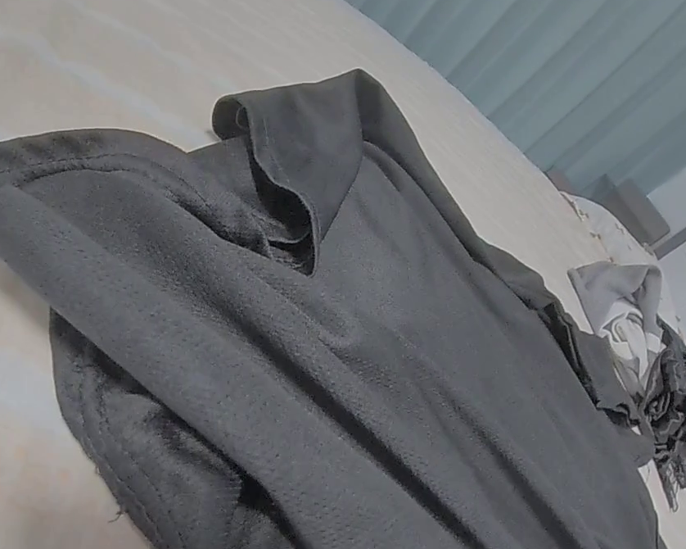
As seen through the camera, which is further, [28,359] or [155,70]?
[155,70]

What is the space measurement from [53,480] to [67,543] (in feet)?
0.05

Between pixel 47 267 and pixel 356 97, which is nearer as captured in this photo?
pixel 47 267

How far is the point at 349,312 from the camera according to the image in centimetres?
16.0

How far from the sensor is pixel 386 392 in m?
0.15

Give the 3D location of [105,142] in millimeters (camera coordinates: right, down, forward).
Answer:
(-72, -45, 121)

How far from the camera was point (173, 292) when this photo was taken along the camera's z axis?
0.11m

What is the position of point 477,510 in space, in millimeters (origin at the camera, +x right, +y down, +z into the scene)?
(55, 83, 147)

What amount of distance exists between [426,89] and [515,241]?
409 mm

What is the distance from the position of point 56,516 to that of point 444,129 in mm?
644

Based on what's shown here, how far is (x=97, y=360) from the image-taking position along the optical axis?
0.292ft

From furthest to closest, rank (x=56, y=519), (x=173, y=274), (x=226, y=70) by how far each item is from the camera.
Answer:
(x=226, y=70) → (x=173, y=274) → (x=56, y=519)

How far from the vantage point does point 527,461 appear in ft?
0.62

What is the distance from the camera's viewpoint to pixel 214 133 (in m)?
0.21

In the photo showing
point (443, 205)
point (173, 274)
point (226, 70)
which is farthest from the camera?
point (443, 205)

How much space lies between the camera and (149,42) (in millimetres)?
235

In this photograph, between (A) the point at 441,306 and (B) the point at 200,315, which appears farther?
(A) the point at 441,306

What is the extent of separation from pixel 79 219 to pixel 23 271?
0.03 m

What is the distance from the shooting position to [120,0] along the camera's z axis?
25.6cm

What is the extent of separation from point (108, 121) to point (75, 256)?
0.343 ft

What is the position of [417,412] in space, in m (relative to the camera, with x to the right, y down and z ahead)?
(0.029, 0.050, 0.158)

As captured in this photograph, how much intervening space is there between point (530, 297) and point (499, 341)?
84 millimetres

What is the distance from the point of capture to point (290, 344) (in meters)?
0.12
